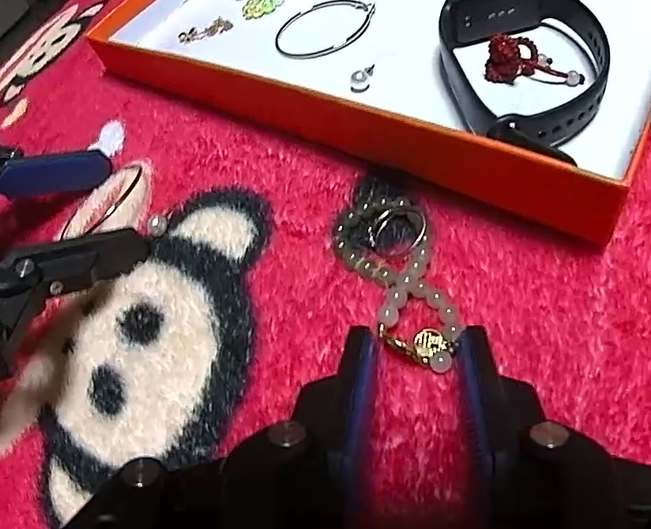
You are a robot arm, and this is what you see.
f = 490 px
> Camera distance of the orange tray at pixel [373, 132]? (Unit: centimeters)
It's roughly 14.4 centimeters from the lens.
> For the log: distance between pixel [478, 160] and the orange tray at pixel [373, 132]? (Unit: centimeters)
3.6 centimeters
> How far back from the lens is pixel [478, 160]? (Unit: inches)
About 4.9 inches.
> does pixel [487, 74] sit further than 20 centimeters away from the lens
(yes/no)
No.
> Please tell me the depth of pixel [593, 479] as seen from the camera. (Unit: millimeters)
I'd estimate 62 millimeters.
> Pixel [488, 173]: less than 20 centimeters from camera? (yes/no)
Yes.
